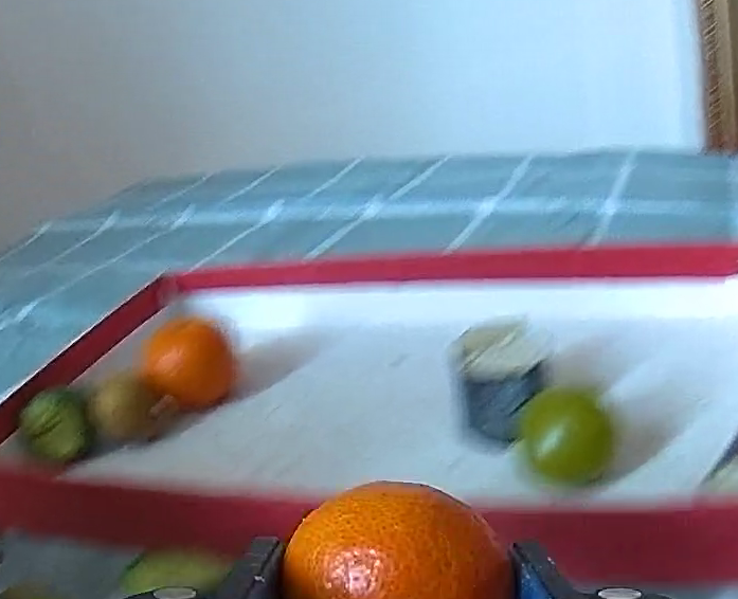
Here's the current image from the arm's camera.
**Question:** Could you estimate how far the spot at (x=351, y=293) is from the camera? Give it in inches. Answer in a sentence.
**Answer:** The depth of the spot at (x=351, y=293) is 15.7in.

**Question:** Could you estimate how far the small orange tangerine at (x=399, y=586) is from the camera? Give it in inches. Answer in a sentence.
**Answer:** The depth of the small orange tangerine at (x=399, y=586) is 4.3in.

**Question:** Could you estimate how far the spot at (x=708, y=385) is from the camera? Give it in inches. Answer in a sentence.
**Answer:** The depth of the spot at (x=708, y=385) is 11.6in.

